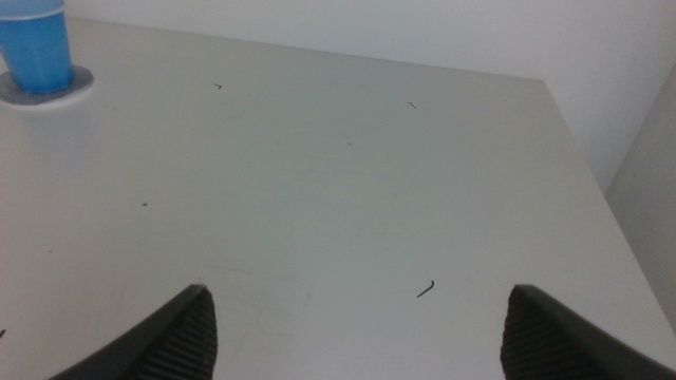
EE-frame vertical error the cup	5.0 centimeters up
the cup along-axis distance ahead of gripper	34.0 centimeters
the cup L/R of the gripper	left
